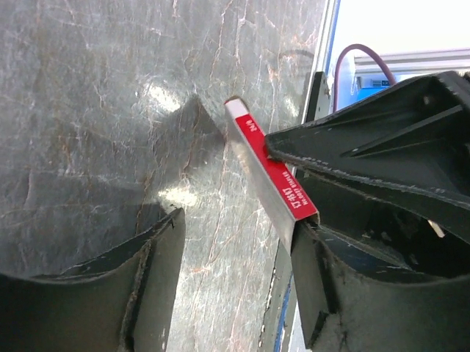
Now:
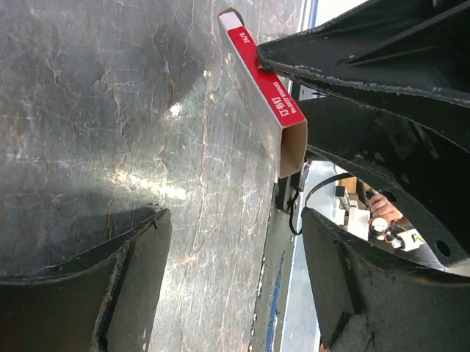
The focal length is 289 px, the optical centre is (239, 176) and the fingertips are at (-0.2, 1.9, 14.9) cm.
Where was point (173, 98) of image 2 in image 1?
[199, 117]
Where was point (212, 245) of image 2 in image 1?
[227, 256]
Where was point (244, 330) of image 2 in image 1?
[252, 341]
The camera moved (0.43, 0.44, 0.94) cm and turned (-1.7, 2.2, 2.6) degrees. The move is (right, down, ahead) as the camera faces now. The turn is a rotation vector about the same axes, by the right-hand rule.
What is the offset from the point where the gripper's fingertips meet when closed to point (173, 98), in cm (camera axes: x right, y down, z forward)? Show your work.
In image 1: (199, 117)
Lens distortion: small
Corrected for the turn = (199, 117) rotated by (1.7, -2.2, -2.6) degrees = (184, 110)
Parallax in y = 110 − 98 = 12 px
Pixels from centre = 110 − 176 = -66 px
Depth = (focal length × move down − pixels from centre × move ahead) ÷ parallax = (289 × 0.44 − (-66) × 0.94) ÷ 12 = (127.16 − (-62.04)) ÷ 12 = 189.2 ÷ 12 = 15.8 cm
Right of the camera = (x − centre x) × depth ÷ focal length = (173 − 239) × 15.8 ÷ 289 = -3.6 cm
Down from the camera = (y − centre y) × depth ÷ focal length = (98 − 176) × 15.8 ÷ 289 = -4.3 cm
From the fingertips = (right, down, depth) − fingertips = (-3.6, -4.3, 15.8) − (-0.2, 1.9, 14.9) = (-3.4, -6.2, 0.9) cm
Between the fingers? no
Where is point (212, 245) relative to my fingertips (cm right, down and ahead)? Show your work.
In image 1: (227, 256)
Lens distortion: small
Corrected for the turn = (227, 256) rotated by (1.7, -2.2, -2.6) degrees = (219, 248)
Parallax in x = 219 − 212 = 7 px, too small to triangulate
Estimated depth ≈ 20.3 cm
Right of the camera = (x − centre x) × depth ÷ focal length = (212 − 239) × 20.3 ÷ 289 = -1.9 cm
Down from the camera = (y − centre y) × depth ÷ focal length = (245 − 176) × 20.3 ÷ 289 = 4.8 cm
From the fingertips = (right, down, depth) − fingertips = (-1.9, 4.8, 20.3) − (-0.2, 1.9, 14.9) = (-1.7, 2.9, 5.4) cm
Between the fingers? no
